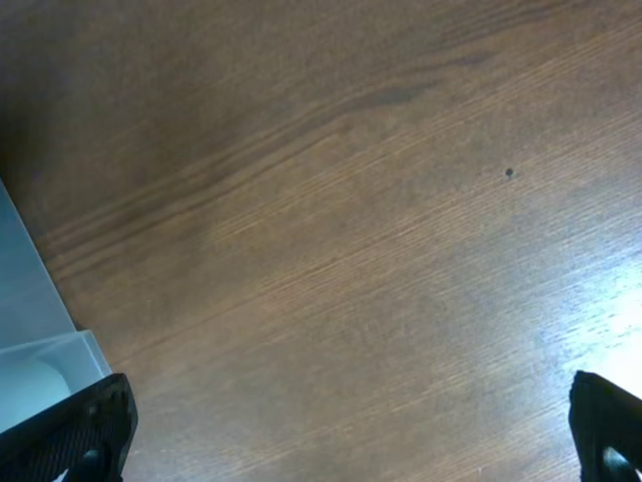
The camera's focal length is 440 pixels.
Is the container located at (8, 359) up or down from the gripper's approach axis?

down

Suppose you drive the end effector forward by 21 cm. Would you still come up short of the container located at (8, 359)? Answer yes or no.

no

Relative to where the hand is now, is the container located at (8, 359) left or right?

left

